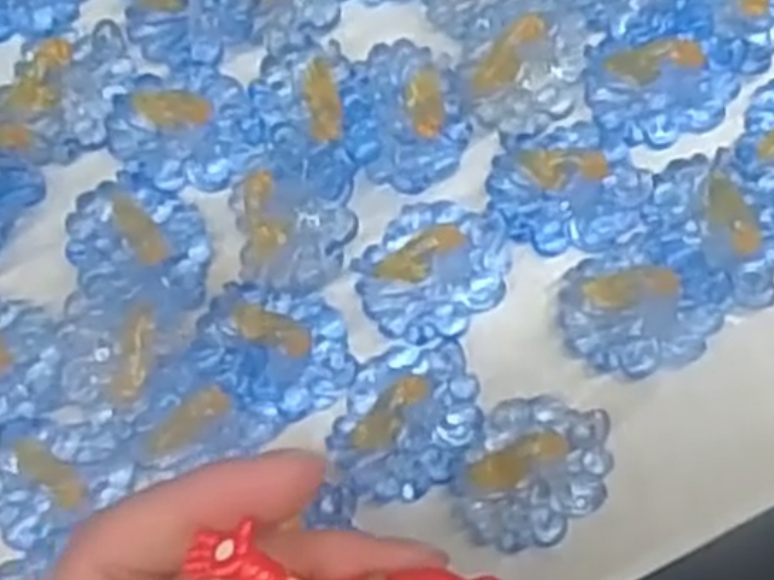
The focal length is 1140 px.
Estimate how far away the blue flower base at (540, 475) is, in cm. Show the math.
Edges: (448, 487), (607, 487)
Real size ~ 3.6 cm
Size in the image = 607 - 448 = 159 px
Depth = focal length * real size / size in the image = 1140 * 3.6 / 159 = 25.8 cm
